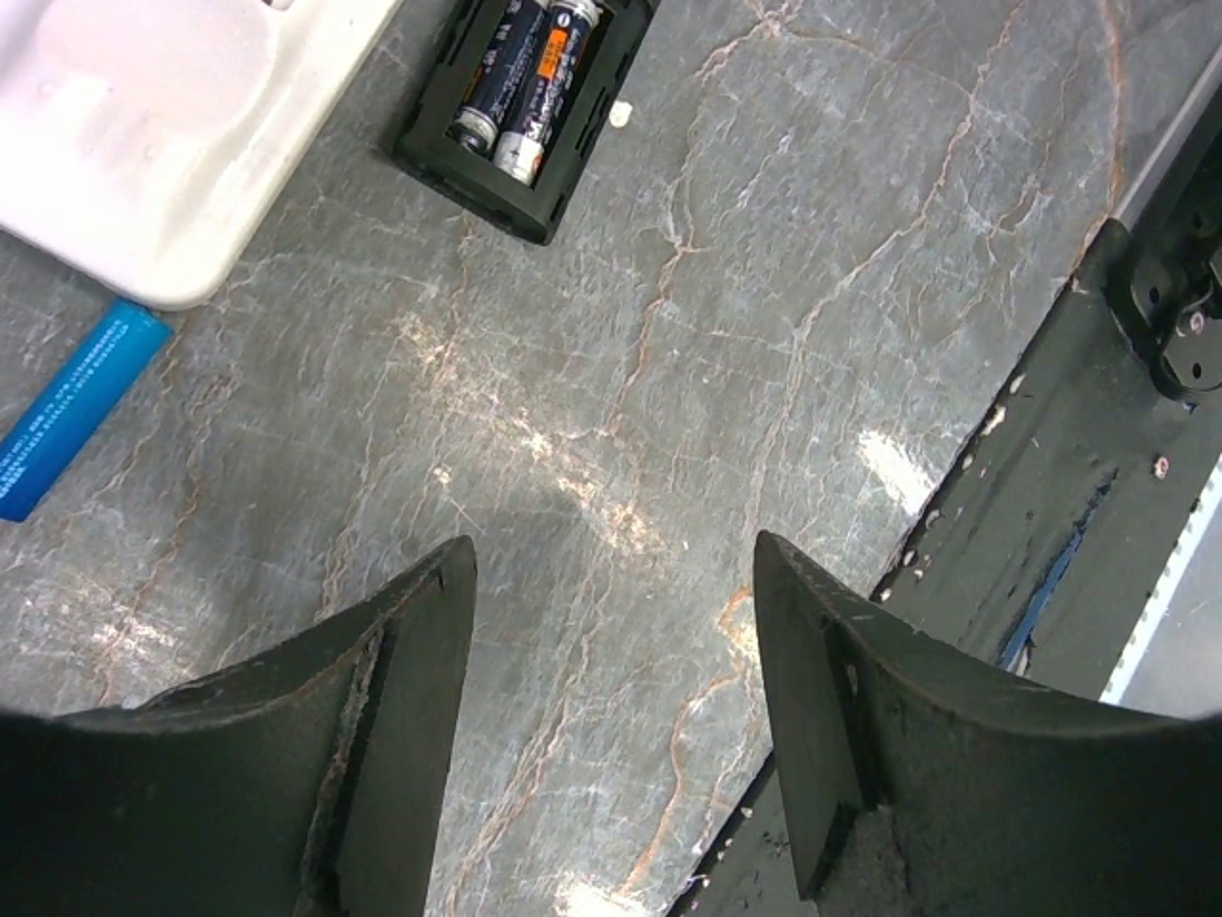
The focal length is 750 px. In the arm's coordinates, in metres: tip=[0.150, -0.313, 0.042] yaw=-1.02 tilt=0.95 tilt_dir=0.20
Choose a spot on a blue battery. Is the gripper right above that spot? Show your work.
Blue battery: at (41, 447)
Where the gripper would land: (549, 541)
Gap right in the picture ~ -0.097 m
Gap up in the picture ~ 0.022 m
Picture right, in the arm's axes = (cos(yaw), sin(yaw)) = (cos(-1.02), sin(-1.02)) = (0.523, -0.852)
Picture up, in the arm's axes = (-sin(yaw), cos(yaw)) = (0.852, 0.523)
Move = gap right * picture right + gap up * picture up = -0.097 * (0.523, -0.852) + 0.022 * (0.852, 0.523) = (-0.032, 0.094) m
Target = tip + move = (0.150, -0.313) + (-0.032, 0.094) = (0.118, -0.219) m
Length of the move = sqrt((-0.032)**2 + 0.094**2) = 0.099 m
Lined up (within 0.02 m)? 0.099 >= 0.02, so no
